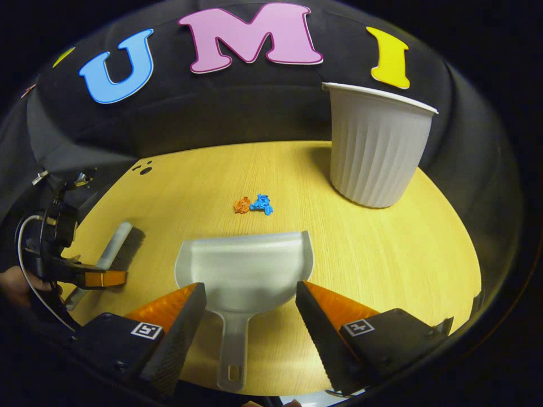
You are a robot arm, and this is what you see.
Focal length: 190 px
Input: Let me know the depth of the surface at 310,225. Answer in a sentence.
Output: The distance from the camera to the surface at 310,225 is 12.2 in.
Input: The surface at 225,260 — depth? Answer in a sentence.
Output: The distance between the lens and the surface at 225,260 is 10.2 in.
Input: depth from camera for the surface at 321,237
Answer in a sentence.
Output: From where the picture was taken, the surface at 321,237 is about 11.3 in away.
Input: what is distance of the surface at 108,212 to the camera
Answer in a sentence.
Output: The surface at 108,212 is at a depth of 15.1 in.
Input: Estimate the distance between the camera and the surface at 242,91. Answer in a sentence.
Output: Relative to the camera, the surface at 242,91 sits at a depth of 16.9 in.
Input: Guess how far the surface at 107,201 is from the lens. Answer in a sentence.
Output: Looking through the camera, the surface at 107,201 is about 17.0 in away.
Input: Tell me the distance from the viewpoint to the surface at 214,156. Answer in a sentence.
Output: The range from the camera to the surface at 214,156 is 21.6 in.
